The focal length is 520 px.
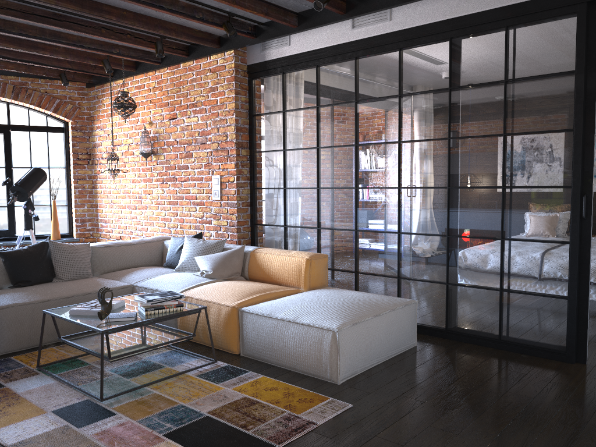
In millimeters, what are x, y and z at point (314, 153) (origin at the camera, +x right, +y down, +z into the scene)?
(155, -681, 4825)

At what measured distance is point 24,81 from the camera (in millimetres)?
6664

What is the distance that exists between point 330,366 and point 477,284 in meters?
1.42

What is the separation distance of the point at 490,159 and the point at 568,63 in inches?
31.1

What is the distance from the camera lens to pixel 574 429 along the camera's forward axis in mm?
2549

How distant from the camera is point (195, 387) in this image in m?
3.10

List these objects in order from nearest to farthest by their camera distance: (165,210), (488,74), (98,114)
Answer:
(488,74)
(165,210)
(98,114)

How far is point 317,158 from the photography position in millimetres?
4794

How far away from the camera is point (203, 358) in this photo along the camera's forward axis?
11.9 feet

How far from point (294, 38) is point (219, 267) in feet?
7.38

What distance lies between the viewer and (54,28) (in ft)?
16.1

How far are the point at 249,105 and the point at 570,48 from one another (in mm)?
2991

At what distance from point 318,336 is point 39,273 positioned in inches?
103

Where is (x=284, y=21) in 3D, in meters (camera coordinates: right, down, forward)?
(-0.11, -1.75, 4.40)

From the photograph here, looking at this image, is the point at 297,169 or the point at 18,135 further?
the point at 18,135

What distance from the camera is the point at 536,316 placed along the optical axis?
11.9ft

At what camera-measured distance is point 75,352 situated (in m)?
3.79

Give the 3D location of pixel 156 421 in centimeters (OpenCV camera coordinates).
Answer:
(-73, 100, 266)

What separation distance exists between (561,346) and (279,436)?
2166mm

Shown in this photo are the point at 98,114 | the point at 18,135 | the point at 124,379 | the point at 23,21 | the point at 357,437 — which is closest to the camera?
the point at 357,437

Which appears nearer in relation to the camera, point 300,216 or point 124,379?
point 124,379

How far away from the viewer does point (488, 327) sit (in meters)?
3.85

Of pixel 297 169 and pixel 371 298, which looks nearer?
pixel 371 298
